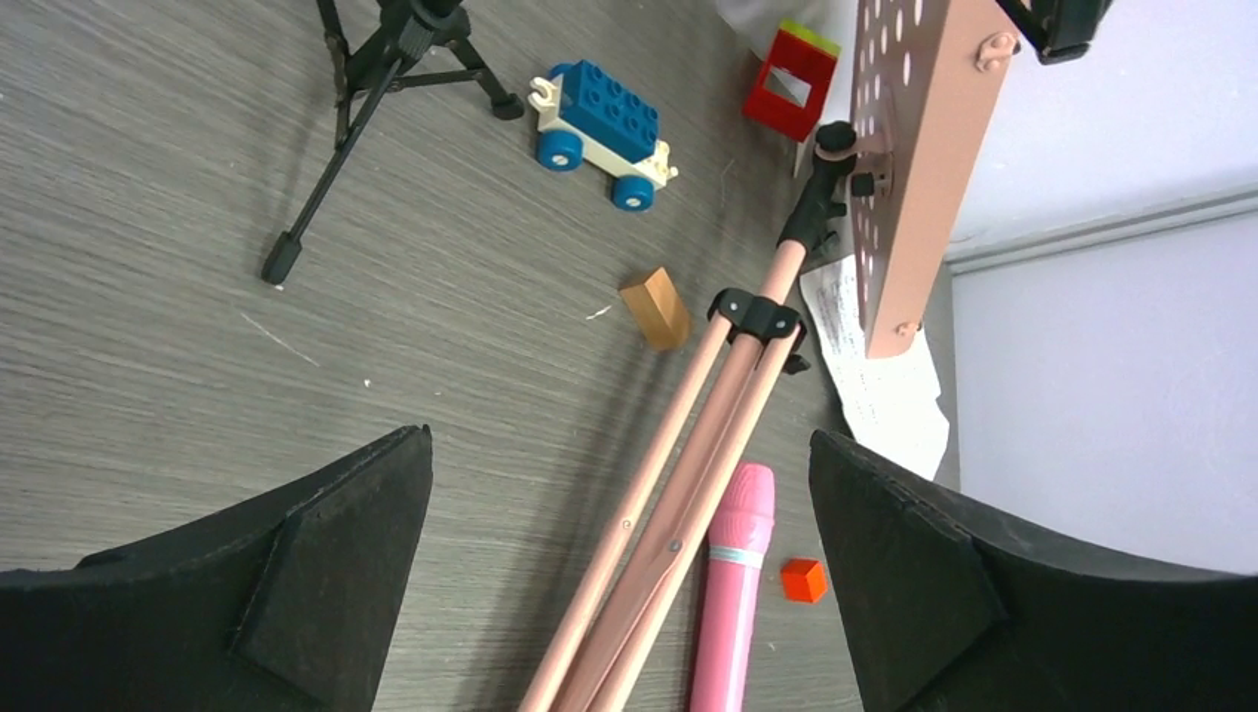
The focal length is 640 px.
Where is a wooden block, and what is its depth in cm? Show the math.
Location: (653, 300)
Edges: (641, 279), (678, 346)
Apparent size = √((678 - 641)² + (346 - 279)²) = 77 px
Physical size ≈ 5.2 cm
Distance from the camera = focal length × physical size / apparent size = 640 × 5.2 / 77 = 43.2 cm
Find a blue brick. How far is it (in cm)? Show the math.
Location: (604, 110)
Edges: (563, 81), (654, 142)
Apparent size = √((654 - 563)² + (142 - 81)²) = 110 px
Physical size ≈ 6.5 cm
Distance from the camera = focal length × physical size / apparent size = 640 × 6.5 / 110 = 37.8 cm
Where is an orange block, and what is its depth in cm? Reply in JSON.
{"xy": [801, 571], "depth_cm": 51.0}
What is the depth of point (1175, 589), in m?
0.049
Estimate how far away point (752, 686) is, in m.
0.473
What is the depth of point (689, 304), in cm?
48.1
